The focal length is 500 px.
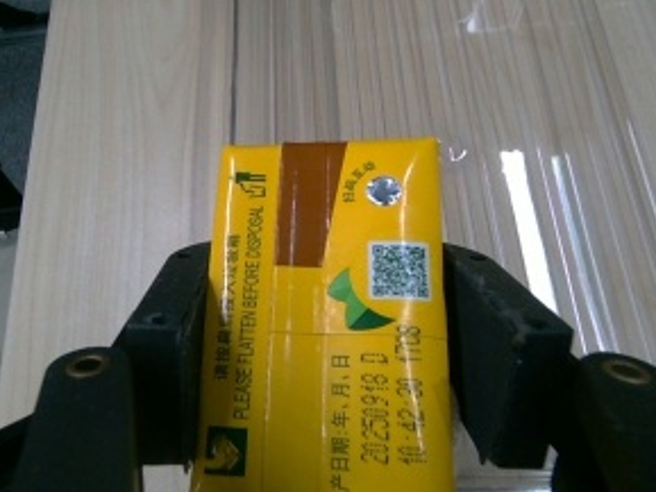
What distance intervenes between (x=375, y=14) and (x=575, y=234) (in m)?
0.141

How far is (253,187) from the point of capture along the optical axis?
0.073 metres

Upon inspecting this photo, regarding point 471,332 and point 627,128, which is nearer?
point 471,332

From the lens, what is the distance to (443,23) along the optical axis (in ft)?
0.806

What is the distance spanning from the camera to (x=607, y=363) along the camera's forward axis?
7.0 centimetres

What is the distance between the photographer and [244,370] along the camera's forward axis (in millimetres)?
63

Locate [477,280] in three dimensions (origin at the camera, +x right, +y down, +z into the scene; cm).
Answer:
(2.4, 0.6, 8.4)

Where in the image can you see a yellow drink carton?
(330, 309)

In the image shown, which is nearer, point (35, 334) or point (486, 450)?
point (486, 450)

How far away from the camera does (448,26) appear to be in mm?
245

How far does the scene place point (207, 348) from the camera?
0.213 feet

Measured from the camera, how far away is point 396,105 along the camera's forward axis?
9.06 inches

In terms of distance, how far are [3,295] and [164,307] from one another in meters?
0.292

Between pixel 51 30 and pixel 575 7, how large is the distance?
0.268 metres

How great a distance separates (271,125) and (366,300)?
17.6 centimetres

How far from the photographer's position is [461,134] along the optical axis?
22.4cm

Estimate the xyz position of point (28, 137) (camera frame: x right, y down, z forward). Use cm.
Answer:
(-64.6, -23.5, 99.8)

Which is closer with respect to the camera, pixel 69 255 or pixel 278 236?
pixel 278 236
